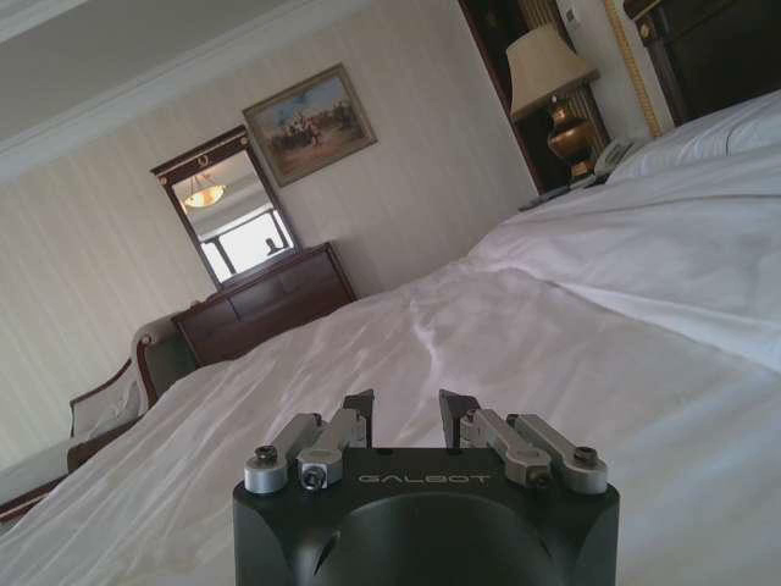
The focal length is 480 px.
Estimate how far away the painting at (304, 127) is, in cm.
343.9
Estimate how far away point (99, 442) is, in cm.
171.8
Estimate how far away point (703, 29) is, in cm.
155.4
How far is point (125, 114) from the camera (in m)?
3.322
